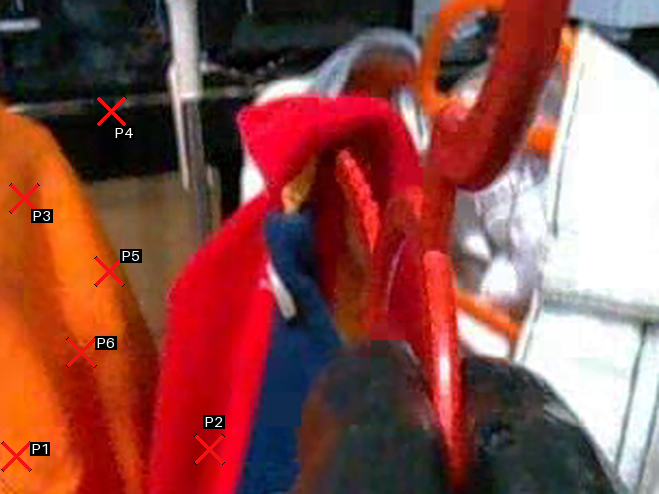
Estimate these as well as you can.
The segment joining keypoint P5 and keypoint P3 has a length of 52 mm.
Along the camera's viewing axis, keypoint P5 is 416 mm out.
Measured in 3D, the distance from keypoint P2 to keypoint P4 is 546 mm.
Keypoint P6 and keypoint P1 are 54 mm apart.
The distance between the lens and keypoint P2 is 348 mm.
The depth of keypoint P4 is 832 mm.
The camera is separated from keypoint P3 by 387 mm.
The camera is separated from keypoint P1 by 391 mm.
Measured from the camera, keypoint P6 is 408 mm away.
